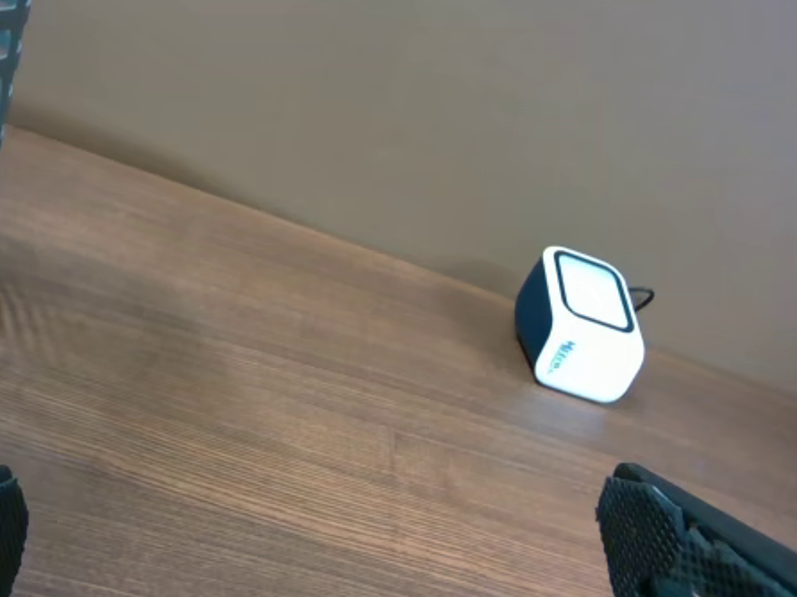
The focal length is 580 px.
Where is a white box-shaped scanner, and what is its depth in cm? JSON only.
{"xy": [574, 315], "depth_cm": 49.2}
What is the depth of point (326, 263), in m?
0.57
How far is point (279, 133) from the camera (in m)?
0.59
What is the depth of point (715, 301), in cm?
62.9
